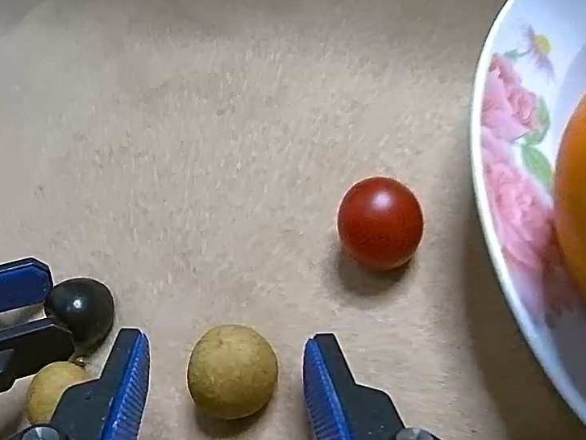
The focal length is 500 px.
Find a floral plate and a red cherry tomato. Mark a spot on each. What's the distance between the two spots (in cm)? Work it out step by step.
Floral plate: pixel (524, 187), depth ≈ 10.8 cm
Red cherry tomato: pixel (380, 223), depth ≈ 12.4 cm
Difference in the image plane ≈ 3.6 cm
Depth difference = 12.4 - 10.8 = 1.6 cm
Total distance = √(difference in the image plane² + depth difference²) = √(3.6² + 1.6²) = 3.9 cm
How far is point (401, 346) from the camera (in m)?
0.126
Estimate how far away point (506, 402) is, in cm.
10.6
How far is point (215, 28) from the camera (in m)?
0.211
